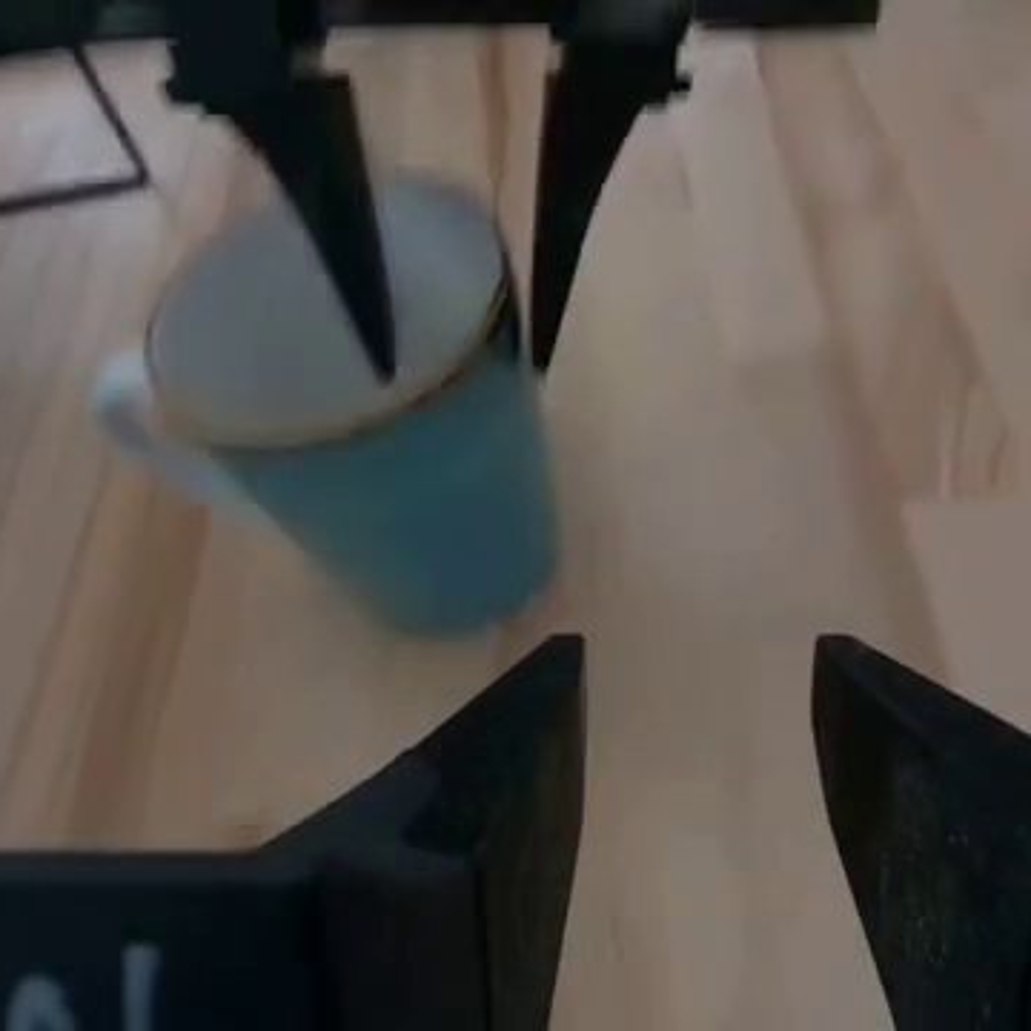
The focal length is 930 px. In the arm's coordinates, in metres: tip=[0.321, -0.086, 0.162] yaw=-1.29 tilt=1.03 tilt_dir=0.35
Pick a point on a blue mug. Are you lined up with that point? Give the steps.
Blue mug: pixel (390, 471)
Going straight down, the gripper lands at: (747, 996)
Error right in the picture ≈ -0.075 m
Error up in the picture ≈ 0.096 m
Picture right, in the arm's axes = (cos(yaw), sin(yaw)) = (cos(-1.29), sin(-1.29)) = (0.277, -0.961)
Picture up, in the arm's axes = (-sin(yaw), cos(yaw)) = (0.961, 0.277)
Move = error right × picture right + error up × picture up = -0.075 × (0.277, -0.961) + 0.096 × (0.961, 0.277) = (0.071, 0.099) m
New position = tip + move = (0.321, -0.086) + (0.071, 0.099) = (0.392, 0.013) m
Length of the move = √(0.071² + 0.099²) = 0.122 m
Lined up (within 0.02 m)? 0.122 ≥ 0.02, so no
